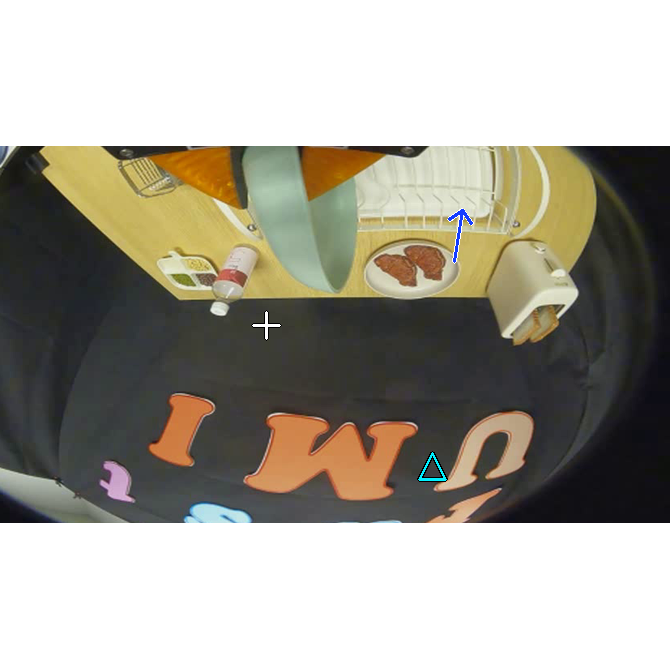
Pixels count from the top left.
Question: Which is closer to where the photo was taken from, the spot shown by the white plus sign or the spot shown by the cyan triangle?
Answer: the spot shown by the cyan triangle

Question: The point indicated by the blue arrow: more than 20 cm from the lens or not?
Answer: yes

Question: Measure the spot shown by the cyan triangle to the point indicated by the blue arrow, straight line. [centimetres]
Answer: 58.8 cm

